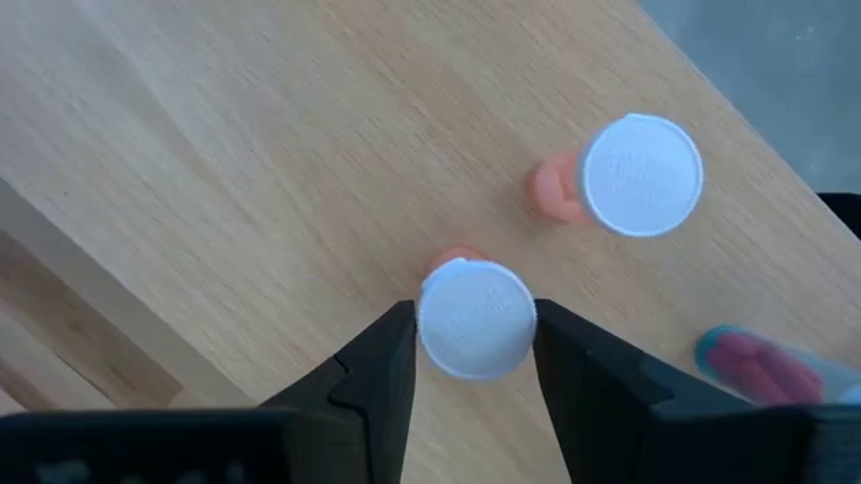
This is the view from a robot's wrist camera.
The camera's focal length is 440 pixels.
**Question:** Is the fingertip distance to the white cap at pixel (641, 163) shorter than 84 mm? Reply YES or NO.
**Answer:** YES

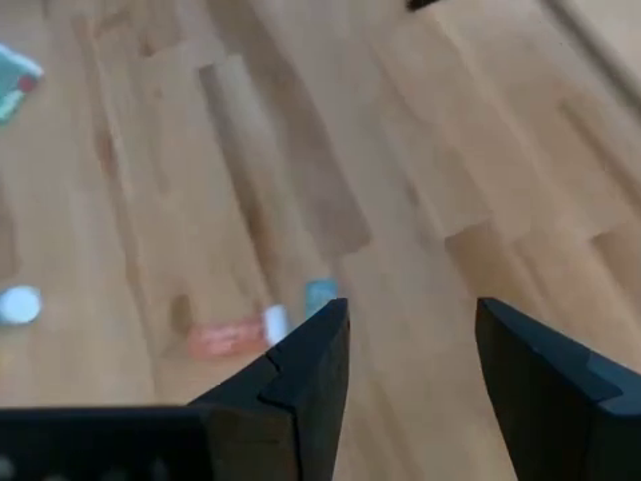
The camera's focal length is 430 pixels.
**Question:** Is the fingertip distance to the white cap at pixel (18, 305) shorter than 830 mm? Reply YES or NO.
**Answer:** YES

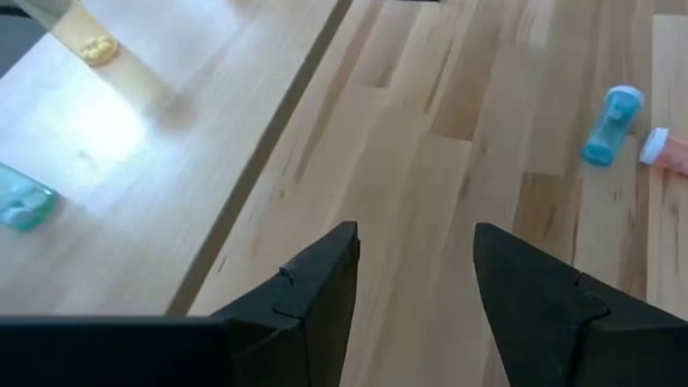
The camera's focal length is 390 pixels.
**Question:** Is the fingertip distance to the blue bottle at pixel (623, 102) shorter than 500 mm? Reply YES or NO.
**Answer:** YES

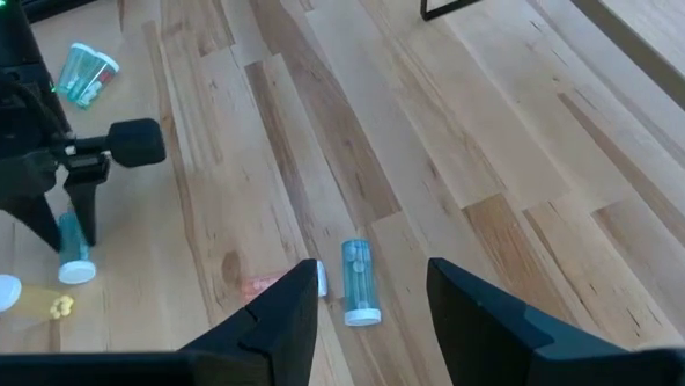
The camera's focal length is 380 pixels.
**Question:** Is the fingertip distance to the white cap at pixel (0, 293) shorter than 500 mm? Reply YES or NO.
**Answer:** YES

